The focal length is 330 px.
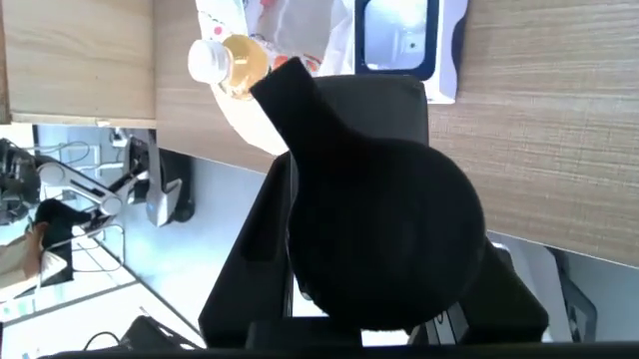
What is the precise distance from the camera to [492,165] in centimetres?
31.2

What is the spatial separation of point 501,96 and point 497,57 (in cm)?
3.7

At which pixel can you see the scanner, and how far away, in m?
(405, 42), 0.297 m

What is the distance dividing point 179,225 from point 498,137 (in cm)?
219.6

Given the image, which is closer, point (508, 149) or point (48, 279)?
point (508, 149)

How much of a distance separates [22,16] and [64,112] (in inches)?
6.66

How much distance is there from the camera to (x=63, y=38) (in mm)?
607

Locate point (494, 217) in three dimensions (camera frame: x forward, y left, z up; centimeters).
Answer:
(31.5, -17.0, -3.8)

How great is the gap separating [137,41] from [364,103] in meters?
0.777

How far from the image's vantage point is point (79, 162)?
2492 millimetres

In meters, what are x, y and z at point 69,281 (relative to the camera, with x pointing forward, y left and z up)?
(2.603, 2.007, -0.833)

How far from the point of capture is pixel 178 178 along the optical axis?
1856 mm

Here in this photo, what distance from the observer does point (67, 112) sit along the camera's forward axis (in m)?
0.643

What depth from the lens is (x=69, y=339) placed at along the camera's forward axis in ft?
7.087

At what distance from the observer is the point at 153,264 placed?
245.7 centimetres

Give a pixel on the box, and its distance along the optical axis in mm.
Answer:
(446,60), 300 mm

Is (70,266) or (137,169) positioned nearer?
(137,169)

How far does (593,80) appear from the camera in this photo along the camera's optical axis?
26.2cm
